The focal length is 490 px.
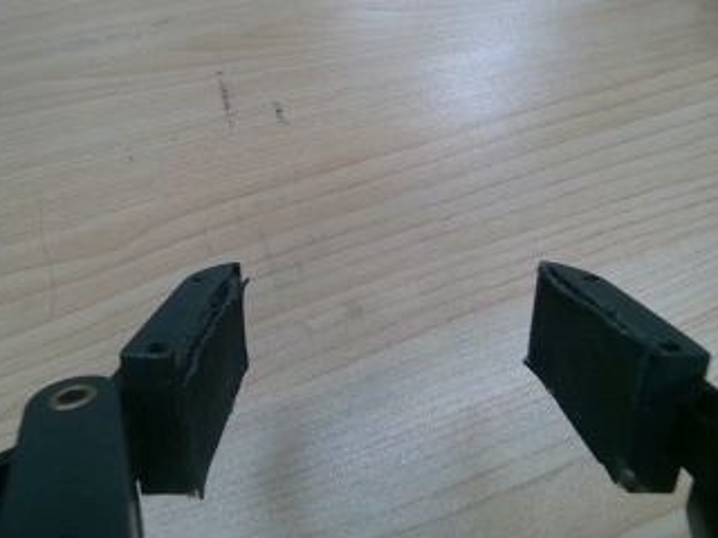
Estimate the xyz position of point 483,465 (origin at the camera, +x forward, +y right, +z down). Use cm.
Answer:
(12.7, 3.2, 5.1)

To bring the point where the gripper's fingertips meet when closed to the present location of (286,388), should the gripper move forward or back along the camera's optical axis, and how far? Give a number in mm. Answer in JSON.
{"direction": "forward", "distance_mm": 25}

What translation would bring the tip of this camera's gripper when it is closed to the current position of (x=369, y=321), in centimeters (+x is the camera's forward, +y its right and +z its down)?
(3.7, -0.2, 0.9)

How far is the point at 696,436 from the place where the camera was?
6.9cm

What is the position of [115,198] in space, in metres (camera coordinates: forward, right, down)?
(0.181, -0.093, -0.027)

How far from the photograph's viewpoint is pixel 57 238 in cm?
17.1

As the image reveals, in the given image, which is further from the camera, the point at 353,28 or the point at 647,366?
the point at 353,28

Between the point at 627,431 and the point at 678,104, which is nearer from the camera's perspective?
the point at 627,431

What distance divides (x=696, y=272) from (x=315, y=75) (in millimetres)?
167

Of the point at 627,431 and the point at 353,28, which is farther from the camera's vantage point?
the point at 353,28

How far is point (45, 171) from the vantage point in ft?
0.623

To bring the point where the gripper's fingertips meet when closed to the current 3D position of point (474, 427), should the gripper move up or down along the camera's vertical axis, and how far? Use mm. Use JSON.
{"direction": "down", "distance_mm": 35}

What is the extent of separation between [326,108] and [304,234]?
6.7 centimetres

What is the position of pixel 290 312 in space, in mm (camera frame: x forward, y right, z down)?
(153, -22, 14)

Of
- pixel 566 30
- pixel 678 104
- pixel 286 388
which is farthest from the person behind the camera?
pixel 566 30

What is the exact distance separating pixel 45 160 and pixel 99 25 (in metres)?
0.099

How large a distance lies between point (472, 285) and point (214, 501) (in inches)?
3.84

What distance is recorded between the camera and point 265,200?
179 mm

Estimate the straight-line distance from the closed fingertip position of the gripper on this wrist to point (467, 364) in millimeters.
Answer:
44

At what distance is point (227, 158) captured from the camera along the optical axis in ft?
0.630

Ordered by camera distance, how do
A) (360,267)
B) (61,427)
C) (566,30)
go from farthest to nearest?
(566,30)
(360,267)
(61,427)

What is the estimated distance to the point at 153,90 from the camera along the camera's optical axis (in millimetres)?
217

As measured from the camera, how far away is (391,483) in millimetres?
125

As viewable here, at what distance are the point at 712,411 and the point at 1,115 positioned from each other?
10.53 inches

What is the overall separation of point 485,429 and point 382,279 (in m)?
0.055

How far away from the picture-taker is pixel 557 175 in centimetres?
18.4

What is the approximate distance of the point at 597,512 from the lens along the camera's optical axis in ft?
0.397
